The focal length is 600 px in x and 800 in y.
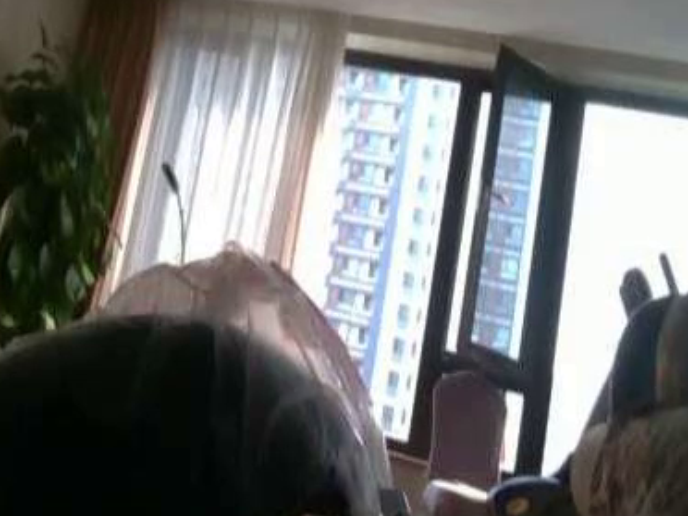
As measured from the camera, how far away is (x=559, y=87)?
372.1cm

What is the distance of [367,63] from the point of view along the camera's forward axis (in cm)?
389.6

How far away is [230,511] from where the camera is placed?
8.52 inches

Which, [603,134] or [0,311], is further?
[603,134]

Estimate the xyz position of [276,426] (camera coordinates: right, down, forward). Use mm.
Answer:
(-25, 47, 221)

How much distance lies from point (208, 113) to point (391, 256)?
1.318 metres

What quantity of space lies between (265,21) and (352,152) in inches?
32.64

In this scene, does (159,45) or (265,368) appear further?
(159,45)

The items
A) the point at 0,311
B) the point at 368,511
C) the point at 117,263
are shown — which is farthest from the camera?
the point at 117,263

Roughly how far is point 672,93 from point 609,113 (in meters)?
0.330

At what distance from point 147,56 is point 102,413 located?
3.887m

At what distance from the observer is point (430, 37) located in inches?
144.52

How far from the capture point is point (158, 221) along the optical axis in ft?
11.913

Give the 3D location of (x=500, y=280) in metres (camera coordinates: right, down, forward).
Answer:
(0.893, 0.101, 3.508)

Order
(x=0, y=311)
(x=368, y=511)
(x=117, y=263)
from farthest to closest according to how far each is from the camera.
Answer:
1. (x=117, y=263)
2. (x=0, y=311)
3. (x=368, y=511)

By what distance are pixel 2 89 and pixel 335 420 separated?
128.68 inches

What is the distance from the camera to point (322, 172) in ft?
11.854

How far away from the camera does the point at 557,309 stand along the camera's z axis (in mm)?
3444

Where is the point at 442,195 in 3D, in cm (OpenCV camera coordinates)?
(59.3, -27.9, 370.6)

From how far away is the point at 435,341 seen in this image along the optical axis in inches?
138.55

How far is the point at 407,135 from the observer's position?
3791 millimetres

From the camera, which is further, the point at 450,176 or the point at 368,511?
the point at 450,176

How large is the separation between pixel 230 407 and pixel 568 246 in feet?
11.766
